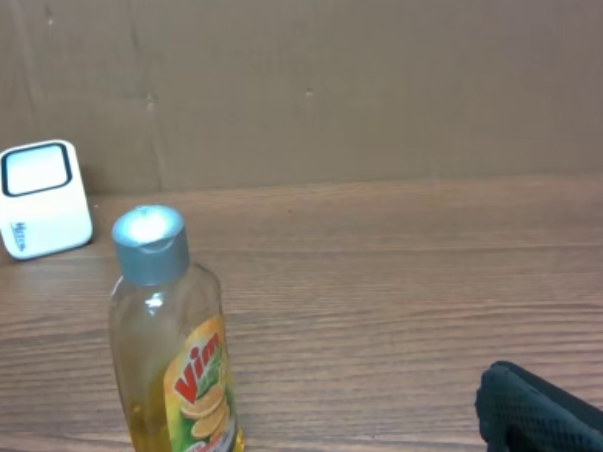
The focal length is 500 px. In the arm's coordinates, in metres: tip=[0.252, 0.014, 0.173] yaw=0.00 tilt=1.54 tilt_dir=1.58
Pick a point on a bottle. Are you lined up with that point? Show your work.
Bottle: at (171, 358)
Where the gripper would land if it went straight down: below the picture
Offset right in the picture ≈ -0.039 m
Offset up in the picture ≈ 0.097 m
Picture right, in the arm's axes = (cos(yaw), sin(yaw)) = (cos(0.00), sin(0.00)) = (1.000, 0.000)
Picture up, in the arm's axes = (-sin(yaw), cos(yaw)) = (0.000, 1.000)
Move = offset right * picture right + offset up * picture up = -0.039 * (1.000, 0.000) + 0.097 * (0.000, 1.000) = (-0.039, 0.097) m
New position = tip + move = (0.252, 0.014) + (-0.039, 0.097) = (0.213, 0.111) m
Distance to move = sqrt((-0.039)^2 + 0.097^2) = 0.105 m
Lined up (within 0.02 m)? 0.105 >= 0.02, so no
